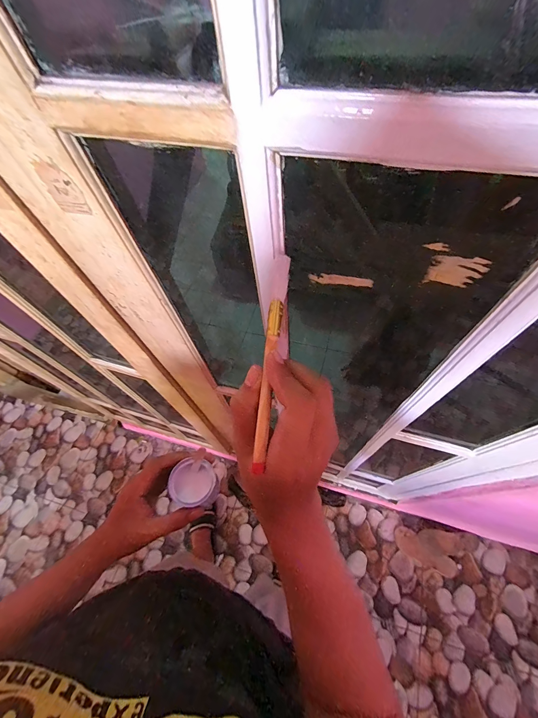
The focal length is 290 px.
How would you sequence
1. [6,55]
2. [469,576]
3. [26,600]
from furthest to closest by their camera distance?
[469,576]
[26,600]
[6,55]

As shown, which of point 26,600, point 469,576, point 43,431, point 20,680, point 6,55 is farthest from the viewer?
point 43,431

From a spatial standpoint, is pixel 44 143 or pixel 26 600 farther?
pixel 26 600

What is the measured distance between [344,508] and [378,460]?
265 millimetres

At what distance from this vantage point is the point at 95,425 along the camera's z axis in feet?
5.248

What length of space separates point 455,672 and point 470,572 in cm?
31.2

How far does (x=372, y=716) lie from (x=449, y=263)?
393mm

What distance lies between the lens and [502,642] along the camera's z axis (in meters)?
1.038

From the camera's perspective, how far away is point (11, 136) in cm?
21.9

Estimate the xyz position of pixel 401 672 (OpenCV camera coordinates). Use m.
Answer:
(0.459, 1.082, 1.013)

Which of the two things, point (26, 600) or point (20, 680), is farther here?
point (26, 600)

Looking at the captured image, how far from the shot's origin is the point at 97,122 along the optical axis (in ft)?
0.628

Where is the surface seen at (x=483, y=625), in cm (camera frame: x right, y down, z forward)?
(77.5, 96.3, 106.0)

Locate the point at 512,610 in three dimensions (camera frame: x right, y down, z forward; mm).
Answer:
(900, 930, 1084)

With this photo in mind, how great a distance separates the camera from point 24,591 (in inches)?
13.47

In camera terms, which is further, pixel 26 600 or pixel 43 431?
pixel 43 431

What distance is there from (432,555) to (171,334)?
135.5cm

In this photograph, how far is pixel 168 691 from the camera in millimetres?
327

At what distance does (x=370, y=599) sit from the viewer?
111.4 cm

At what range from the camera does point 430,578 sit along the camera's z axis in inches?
44.77

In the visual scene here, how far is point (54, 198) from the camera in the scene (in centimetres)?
26.1

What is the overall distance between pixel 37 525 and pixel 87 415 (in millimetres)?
544

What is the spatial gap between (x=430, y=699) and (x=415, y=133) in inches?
62.18
